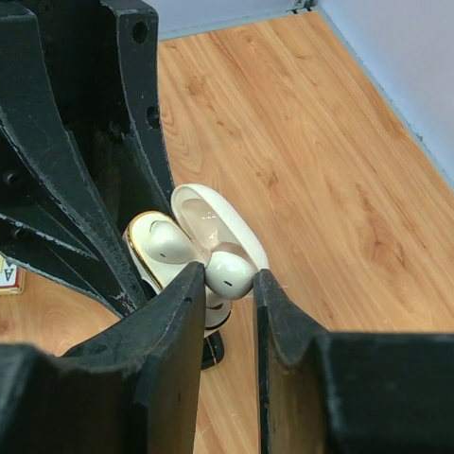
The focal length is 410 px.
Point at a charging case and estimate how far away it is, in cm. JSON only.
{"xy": [212, 224], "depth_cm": 15.6}
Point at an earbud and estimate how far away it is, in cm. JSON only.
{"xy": [170, 248], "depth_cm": 14.9}
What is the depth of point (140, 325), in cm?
9.0
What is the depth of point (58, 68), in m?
0.15
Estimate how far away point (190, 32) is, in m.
0.66
